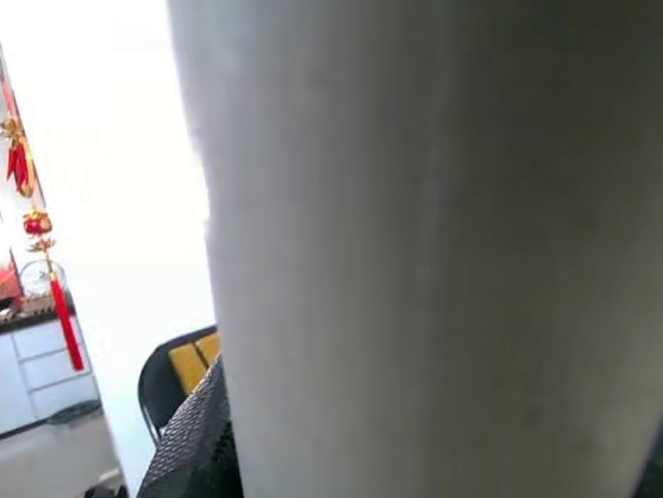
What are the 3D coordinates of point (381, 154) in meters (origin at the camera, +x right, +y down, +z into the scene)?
(0.005, -0.009, 0.045)

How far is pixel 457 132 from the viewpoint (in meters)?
0.043

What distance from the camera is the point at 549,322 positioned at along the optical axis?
49 millimetres

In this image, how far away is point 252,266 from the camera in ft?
0.178

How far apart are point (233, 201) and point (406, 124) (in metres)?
0.021

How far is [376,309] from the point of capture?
51 mm

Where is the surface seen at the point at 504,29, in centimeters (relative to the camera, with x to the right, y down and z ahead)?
(1.5, -1.9, 4.1)

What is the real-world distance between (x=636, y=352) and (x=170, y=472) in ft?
0.189

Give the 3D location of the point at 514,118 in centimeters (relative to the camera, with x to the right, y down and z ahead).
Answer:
(1.6, -1.1, 4.2)

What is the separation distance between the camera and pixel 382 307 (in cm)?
5.1

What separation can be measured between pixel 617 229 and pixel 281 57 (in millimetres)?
36

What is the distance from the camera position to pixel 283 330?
55 millimetres

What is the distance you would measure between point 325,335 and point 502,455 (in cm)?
2.5

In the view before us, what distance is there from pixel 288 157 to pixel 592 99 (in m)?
0.028

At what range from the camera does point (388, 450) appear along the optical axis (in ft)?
0.185

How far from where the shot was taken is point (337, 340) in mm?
53

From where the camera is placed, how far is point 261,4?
0.045 metres
